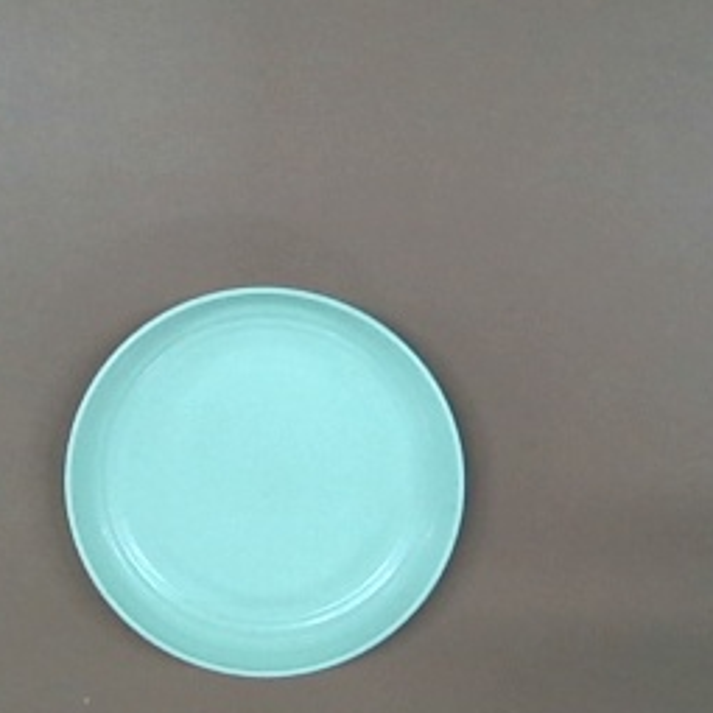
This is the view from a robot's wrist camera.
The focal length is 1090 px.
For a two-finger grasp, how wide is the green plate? About 20.0 cm across.
